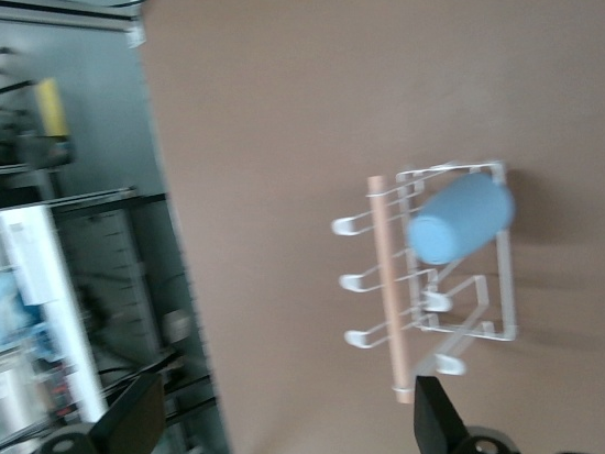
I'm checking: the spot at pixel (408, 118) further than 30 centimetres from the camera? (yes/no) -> yes
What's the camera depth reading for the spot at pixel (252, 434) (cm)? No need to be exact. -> 102
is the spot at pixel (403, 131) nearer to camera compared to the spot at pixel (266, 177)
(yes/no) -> yes
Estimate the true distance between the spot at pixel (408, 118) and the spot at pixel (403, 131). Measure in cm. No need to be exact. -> 2
